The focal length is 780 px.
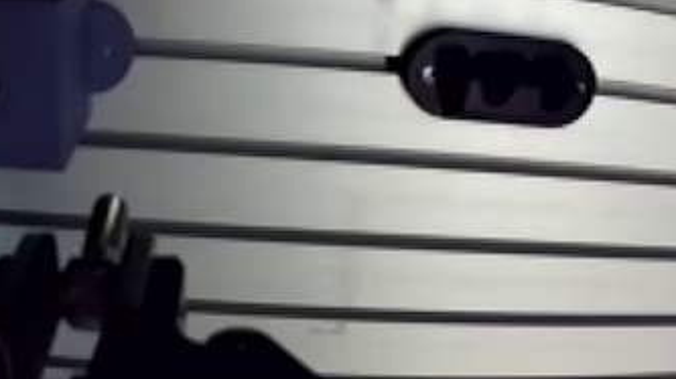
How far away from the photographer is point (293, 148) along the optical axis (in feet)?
1.33

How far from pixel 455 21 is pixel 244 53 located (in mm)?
106

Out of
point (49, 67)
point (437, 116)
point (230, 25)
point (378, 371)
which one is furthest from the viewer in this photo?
point (378, 371)

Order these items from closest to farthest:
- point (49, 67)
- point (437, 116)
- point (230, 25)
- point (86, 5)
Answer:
point (49, 67), point (86, 5), point (230, 25), point (437, 116)

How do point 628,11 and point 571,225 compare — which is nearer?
point 628,11

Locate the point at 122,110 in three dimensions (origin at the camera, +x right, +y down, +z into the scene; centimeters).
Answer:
(-10.8, -4.0, 38.0)

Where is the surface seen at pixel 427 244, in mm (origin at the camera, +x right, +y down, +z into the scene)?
(51, 31, 439)

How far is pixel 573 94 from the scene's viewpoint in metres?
0.37

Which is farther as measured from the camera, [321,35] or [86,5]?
[321,35]

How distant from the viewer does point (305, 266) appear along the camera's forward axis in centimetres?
43.3

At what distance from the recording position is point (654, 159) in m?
0.43

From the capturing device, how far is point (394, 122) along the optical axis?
0.40 meters

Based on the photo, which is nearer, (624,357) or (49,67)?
(49,67)

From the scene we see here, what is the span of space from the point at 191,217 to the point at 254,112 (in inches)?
2.70

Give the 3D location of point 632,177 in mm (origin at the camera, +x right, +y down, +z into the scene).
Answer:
(174, -7, 436)

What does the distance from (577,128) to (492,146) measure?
50mm

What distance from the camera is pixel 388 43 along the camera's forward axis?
380 mm

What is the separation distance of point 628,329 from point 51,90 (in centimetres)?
38.1

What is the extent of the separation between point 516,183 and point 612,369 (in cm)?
16.8

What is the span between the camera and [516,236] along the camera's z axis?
43.8cm

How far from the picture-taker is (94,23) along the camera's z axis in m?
0.35

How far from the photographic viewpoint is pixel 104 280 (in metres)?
0.17

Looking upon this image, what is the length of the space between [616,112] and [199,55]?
22.7 cm
